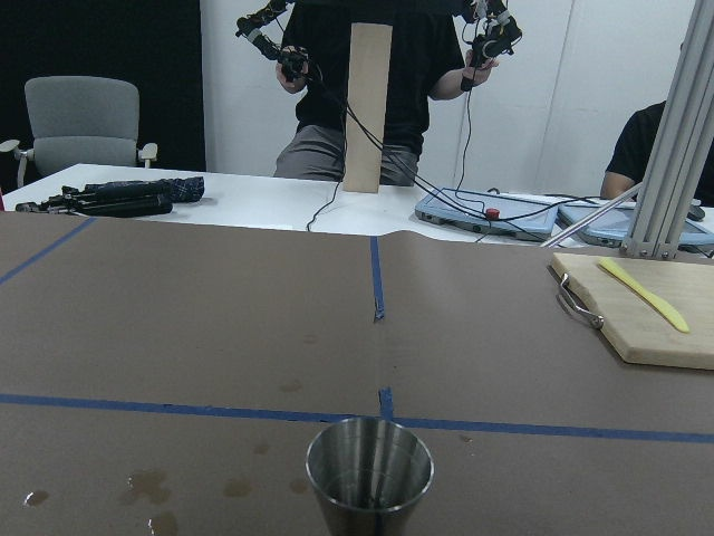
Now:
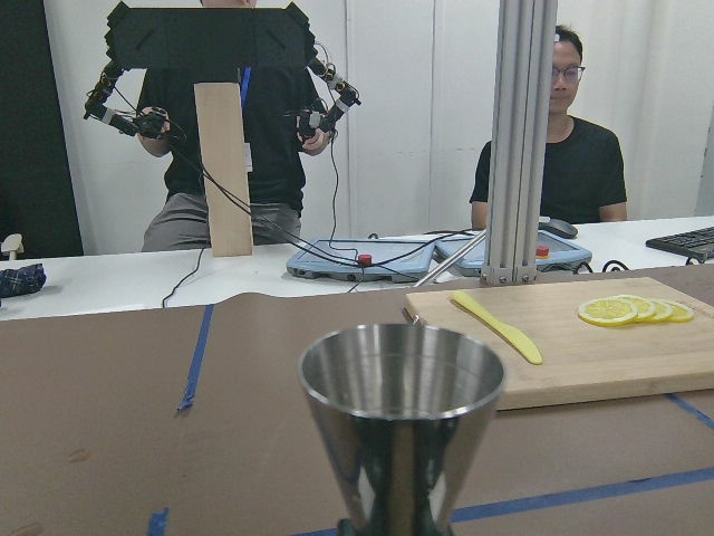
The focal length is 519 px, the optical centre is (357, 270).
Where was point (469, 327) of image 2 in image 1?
[617, 291]
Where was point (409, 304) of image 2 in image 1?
[557, 262]
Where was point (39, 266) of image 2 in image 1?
[201, 179]
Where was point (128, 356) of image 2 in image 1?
[319, 269]
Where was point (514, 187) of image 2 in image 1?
[676, 167]
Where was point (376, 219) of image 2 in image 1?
[483, 172]
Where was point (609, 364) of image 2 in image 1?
out of view
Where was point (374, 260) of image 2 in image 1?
[500, 215]
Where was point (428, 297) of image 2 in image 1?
[575, 259]
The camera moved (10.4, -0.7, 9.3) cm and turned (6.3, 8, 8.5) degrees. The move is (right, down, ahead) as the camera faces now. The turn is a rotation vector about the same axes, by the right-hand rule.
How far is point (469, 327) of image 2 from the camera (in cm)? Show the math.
Same point in image 1: (617, 291)
Lens distortion: small
With the camera's turn undone = (617, 291) rotated by (-6.3, -8, -8.5) degrees = (538, 314)
Parallax in x = 538 - 469 = 69 px
Pixels from centre = 538 - 357 = 181 px
Depth = (focal length * move right - pixels from centre * move ahead) / parallax = (519 * 10.4 - 181 * 9.3) / 69 = (5397.6 - 1683.3) / 69 = 3714.3 / 69 = 53.8 cm
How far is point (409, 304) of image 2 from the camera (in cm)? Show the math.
Same point in image 1: (557, 262)
Lens distortion: small
With the camera's turn undone = (557, 262) rotated by (-6.3, -8, -8.5) degrees = (479, 295)
Parallax in x = 479 - 409 = 70 px
Pixels from centre = 479 - 357 = 122 px
Depth = (focal length * move right - pixels from centre * move ahead) / parallax = (519 * 10.4 - 122 * 9.3) / 70 = (5397.6 - 1134.6) / 70 = 4263 / 70 = 60.9 cm
